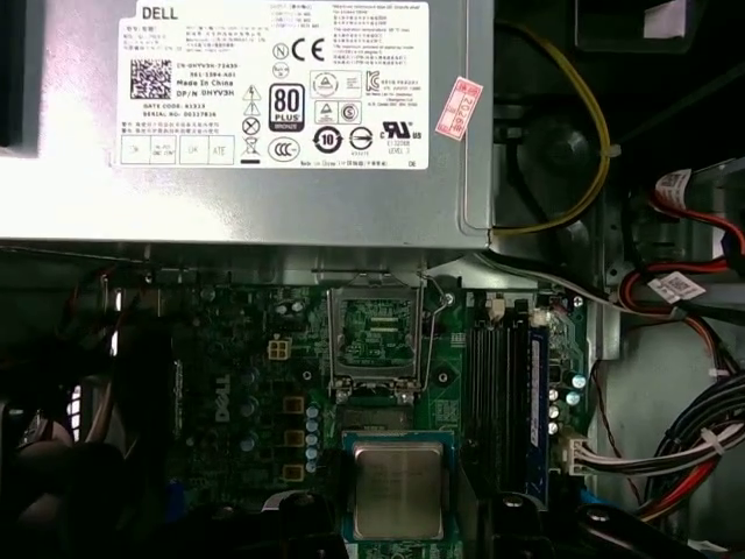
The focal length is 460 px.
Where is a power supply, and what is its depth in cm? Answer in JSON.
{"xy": [292, 210], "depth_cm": 11.4}
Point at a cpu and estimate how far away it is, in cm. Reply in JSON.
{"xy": [398, 490], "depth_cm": 14.9}
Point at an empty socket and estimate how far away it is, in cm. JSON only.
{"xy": [375, 338], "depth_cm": 25.5}
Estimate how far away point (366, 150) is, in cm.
11.4
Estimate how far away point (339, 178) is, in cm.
11.4
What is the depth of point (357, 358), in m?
0.253
